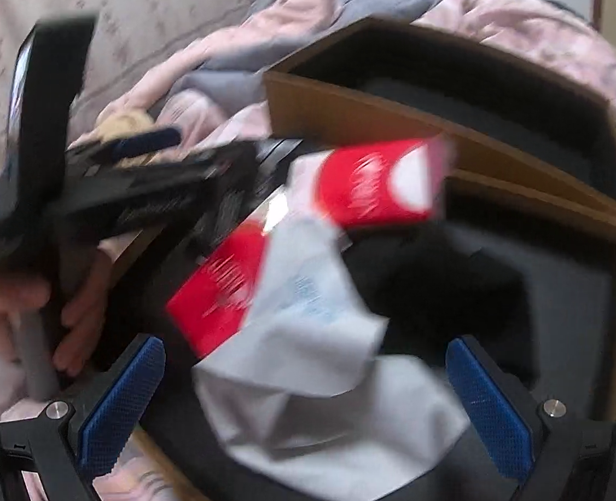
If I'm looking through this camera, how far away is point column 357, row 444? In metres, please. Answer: Approximately 0.137m.
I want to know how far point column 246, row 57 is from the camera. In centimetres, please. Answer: That's 47.9cm.
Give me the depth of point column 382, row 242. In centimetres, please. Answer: I'd say 16.6cm.
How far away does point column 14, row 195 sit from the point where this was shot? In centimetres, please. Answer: 9.3cm, roughly.
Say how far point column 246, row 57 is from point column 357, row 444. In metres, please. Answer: Just about 0.543m.
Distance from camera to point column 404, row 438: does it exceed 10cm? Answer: Yes
